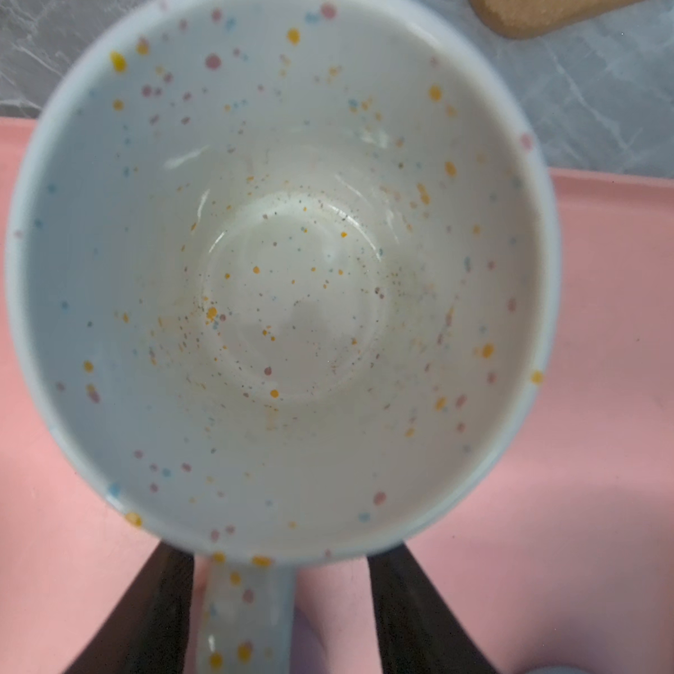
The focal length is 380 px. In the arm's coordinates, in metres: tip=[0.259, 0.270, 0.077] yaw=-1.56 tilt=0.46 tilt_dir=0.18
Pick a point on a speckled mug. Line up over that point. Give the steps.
Speckled mug: pixel (283, 251)
Going straight down, the gripper lands at: (283, 542)
Error right in the image ≈ -0.003 m
Error up in the image ≈ 0.077 m
Image right, in the arm's axes = (cos(yaw), sin(yaw)) = (cos(-1.56), sin(-1.56)) = (0.011, -1.000)
Image up, in the arm's axes = (-sin(yaw), cos(yaw)) = (1.000, 0.011)
Move = error right * image right + error up * image up = -0.003 * (0.011, -1.000) + 0.077 * (1.000, 0.011) = (0.077, 0.004) m
Goal = tip + move = (0.259, 0.270) + (0.077, 0.004) = (0.336, 0.274) m
Distance to move = sqrt(0.077^2 + 0.004^2) = 0.077 m
Lined up before moving (within 0.02 m)? 0.077 >= 0.02, so no
